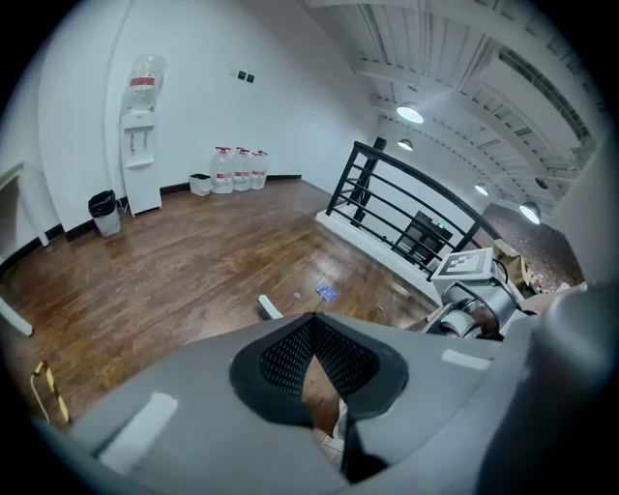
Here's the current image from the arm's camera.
Compute the depth of the spot at pixel column 390, row 122 in camera coordinates.
Answer:
4.34 m
Estimate the distance between the camera and the spot at pixel column 212, row 236.
Answer:
1.01 m
Camera-wise, the spot at pixel column 368, row 229 or the spot at pixel column 309, row 319, which is closer?
Answer:
the spot at pixel column 309, row 319
What's the z-distance of the spot at pixel column 292, row 247 from the camera?
Answer:
1.25 m
What depth would a depth sensor at the camera report for the spot at pixel column 385, row 267?
Answer:
1.50 m
Estimate the camera's range to the spot at pixel column 323, row 139.
Answer:
2.86 m
Judging from the image, how far is the spot at pixel column 390, row 122 from the spot at pixel column 292, row 247?
Answer:
6.56 m
